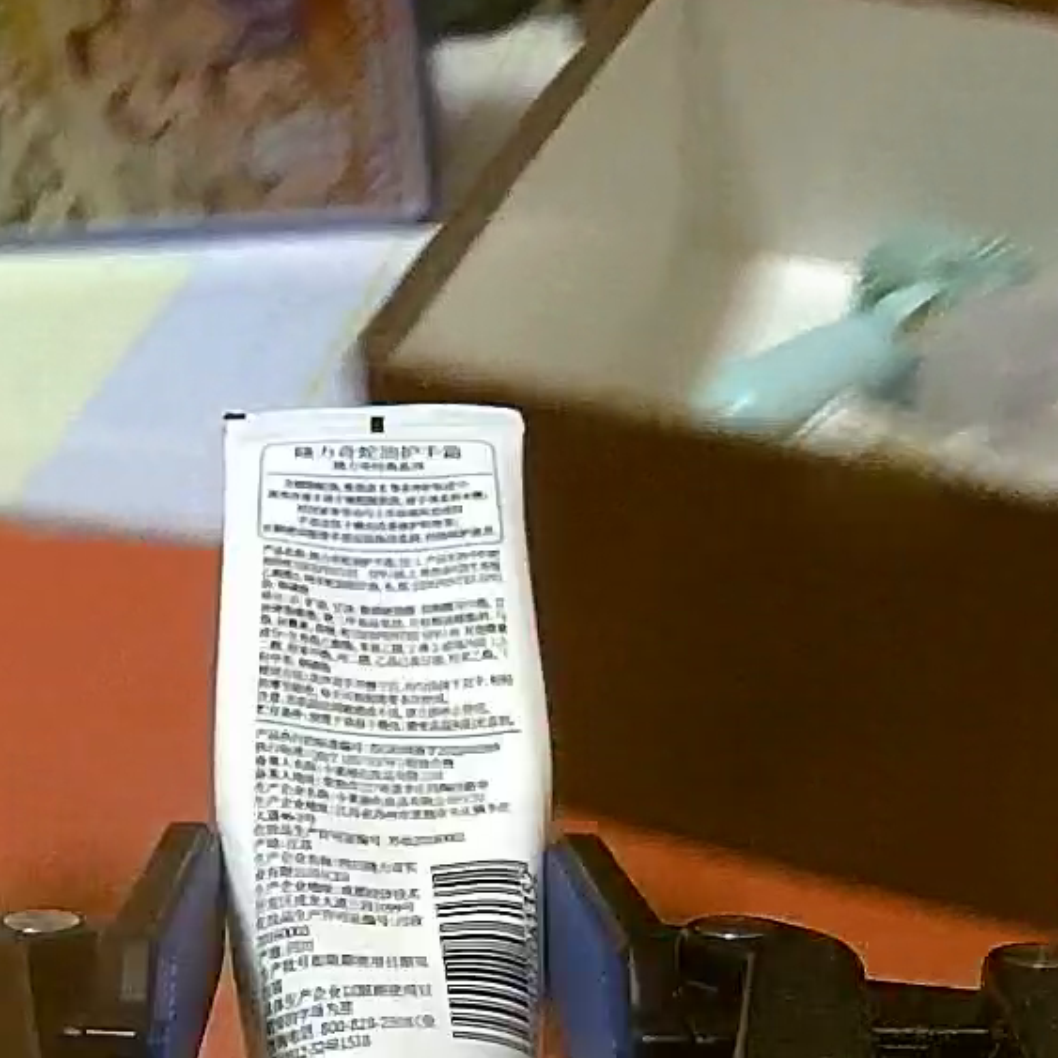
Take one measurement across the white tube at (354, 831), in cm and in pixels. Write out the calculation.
Real span ≈ 3.3 cm
Edge pixels: (220, 831), (544, 831)
Span in pixels = 544 - 220 = 324 px
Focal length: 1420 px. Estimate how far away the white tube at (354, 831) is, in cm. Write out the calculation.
Distance = focal length * real span / span in pixels = 1420 * 3.3 / 324 = 14.5 cm
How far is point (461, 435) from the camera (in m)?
0.186
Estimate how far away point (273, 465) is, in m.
0.183
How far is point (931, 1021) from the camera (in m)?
0.084
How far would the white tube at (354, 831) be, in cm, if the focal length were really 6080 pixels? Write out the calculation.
Distance = focal length * real span / span in pixels = 6080 * 3.3 / 324 = 61.9 cm
